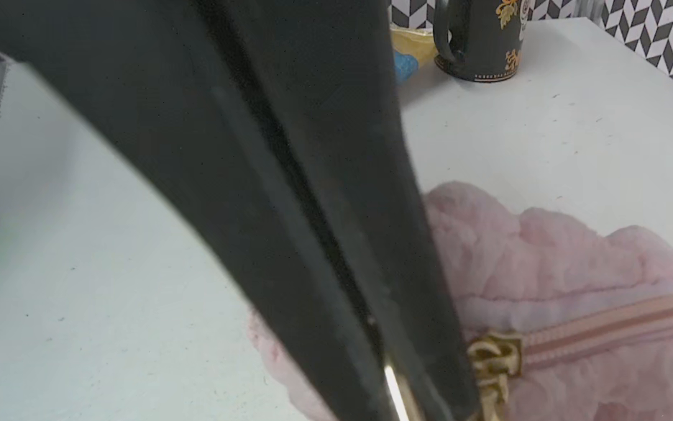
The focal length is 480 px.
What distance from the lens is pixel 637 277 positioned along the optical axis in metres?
0.12

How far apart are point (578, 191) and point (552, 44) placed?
0.32m

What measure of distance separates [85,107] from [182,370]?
0.25 meters

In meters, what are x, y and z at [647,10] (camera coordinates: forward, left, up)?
(0.572, -0.390, 0.234)

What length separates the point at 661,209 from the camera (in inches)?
14.74

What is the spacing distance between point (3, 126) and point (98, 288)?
21.6 centimetres

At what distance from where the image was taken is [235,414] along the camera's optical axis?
0.26m

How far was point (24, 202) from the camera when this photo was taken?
39.6 cm

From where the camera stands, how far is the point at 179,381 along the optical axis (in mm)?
276

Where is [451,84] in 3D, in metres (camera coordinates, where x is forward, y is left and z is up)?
(0.539, -0.133, 0.128)

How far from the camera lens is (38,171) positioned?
0.42 meters

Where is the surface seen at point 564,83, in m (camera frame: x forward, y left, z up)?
(0.552, -0.274, 0.141)

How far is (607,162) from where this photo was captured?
0.43 meters

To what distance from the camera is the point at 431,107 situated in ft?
1.64

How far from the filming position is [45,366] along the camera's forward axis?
291 mm
